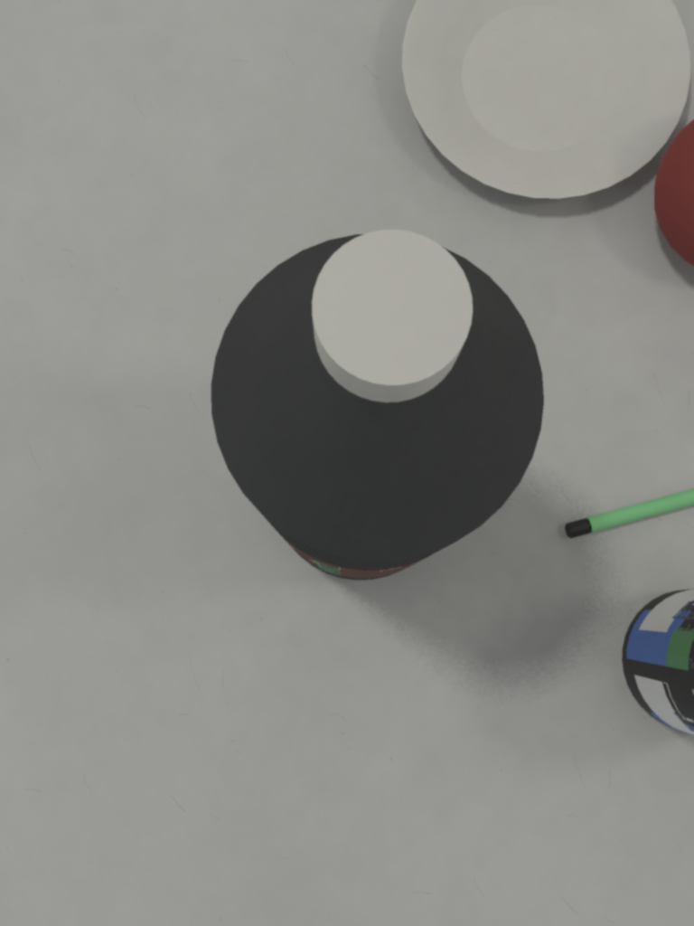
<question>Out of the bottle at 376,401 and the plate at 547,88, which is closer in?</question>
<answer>the bottle</answer>
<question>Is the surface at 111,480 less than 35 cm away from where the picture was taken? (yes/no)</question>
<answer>no</answer>
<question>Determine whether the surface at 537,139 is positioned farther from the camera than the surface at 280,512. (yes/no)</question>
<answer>yes</answer>
